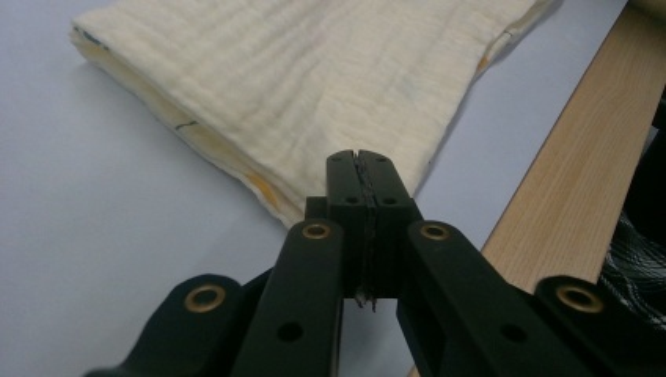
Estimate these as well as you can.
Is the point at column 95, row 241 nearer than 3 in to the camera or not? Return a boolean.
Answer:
False
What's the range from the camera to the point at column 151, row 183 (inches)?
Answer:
Measured from the camera, the point at column 151, row 183 is 4.6 in away.
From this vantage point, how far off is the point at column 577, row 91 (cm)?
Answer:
Seen from the camera, the point at column 577, row 91 lies at a depth of 18.9 cm.
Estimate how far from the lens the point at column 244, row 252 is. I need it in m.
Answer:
Seen from the camera, the point at column 244, row 252 lies at a depth of 0.111 m.
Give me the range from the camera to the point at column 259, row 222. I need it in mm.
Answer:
The depth of the point at column 259, row 222 is 117 mm.
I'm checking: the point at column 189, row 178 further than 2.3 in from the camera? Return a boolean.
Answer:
True
